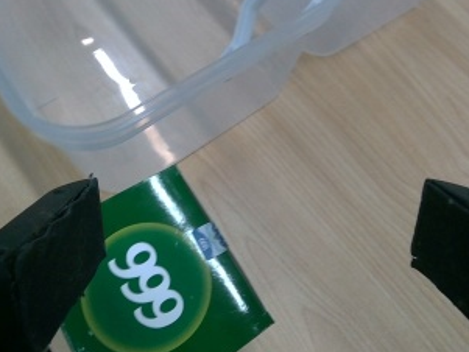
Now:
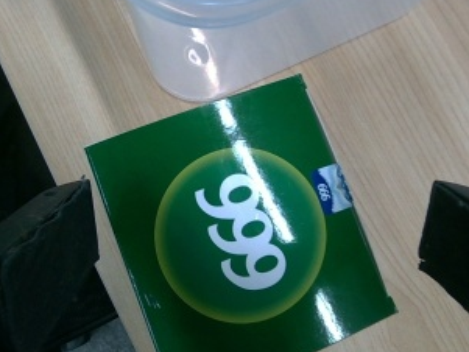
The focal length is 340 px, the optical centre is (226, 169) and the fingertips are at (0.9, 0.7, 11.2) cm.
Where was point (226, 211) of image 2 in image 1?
[133, 272]
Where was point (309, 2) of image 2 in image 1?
[199, 99]
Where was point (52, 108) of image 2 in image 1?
[1, 219]
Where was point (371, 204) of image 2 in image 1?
[280, 247]
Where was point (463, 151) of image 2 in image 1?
[343, 190]
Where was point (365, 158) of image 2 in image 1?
[267, 210]
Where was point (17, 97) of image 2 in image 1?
out of view
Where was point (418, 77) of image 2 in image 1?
[295, 140]
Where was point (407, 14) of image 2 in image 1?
[277, 96]
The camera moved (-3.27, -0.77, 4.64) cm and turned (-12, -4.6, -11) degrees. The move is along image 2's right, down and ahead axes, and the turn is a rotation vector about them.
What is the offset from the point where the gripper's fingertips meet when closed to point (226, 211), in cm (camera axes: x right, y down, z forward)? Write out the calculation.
Match in image 1: (133, 272)
Lens distortion: small
Without the rotation = (133, 272) rotated by (12, 4.6, 11) degrees = (154, 181)
Disparity in x = 154 - 226 = -72 px
Pixels from centre = 154 - 226 = -72 px
Depth = (focal length × move right - pixels from centre × move ahead) / disparity = (340 × (-3.27) - (-72) × 4.64) / (-72) = (-1111.8 - (-334.08)) / (-72) = -777.72 / (-72) = 10.8 cm
Right of the camera = (x - centre x) × depth / focal length = (226 - 226) × 10.8 / 340 = 0.0 cm
Down from the camera = (y - centre y) × depth / focal length = (211 - 169) × 10.8 / 340 = 1.3 cm
From the fingertips = (right, down, depth) - fingertips = (0.0, 1.3, 10.8) - (0.9, 0.7, 11.2) = (-0.9, 0.6, -0.4) cm
Is that point where the fingertips would close? yes
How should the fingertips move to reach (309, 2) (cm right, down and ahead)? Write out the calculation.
Match in image 1: (199, 99)
Lens distortion: small
Without the rotation = (199, 99) rotated by (12, 4.6, 11) degrees = (247, 19)
Disparity in x = 247 - 309 = -62 px
Pixels from centre = 247 - 226 = 21 px
Depth = (focal length × move right - pixels from centre × move ahead) / disparity = (340 × (-3.27) - 21 × 4.64) / (-62) = (-1111.8 - 97.44) / (-62) = -1209.24 / (-62) = 19.5 cm
Right of the camera = (x - centre x) × depth / focal length = (309 - 226) × 19.5 / 340 = 4.8 cm
Down from the camera = (y - centre y) × depth / focal length = (2 - 169) × 19.5 / 340 = -9.6 cm
From the fingertips = (right, down, depth) - fingertips = (4.8, -9.6, 19.5) - (0.9, 0.7, 11.2) = (3.9, -10.3, 8.3) cm
Is that point where the fingertips would close? no
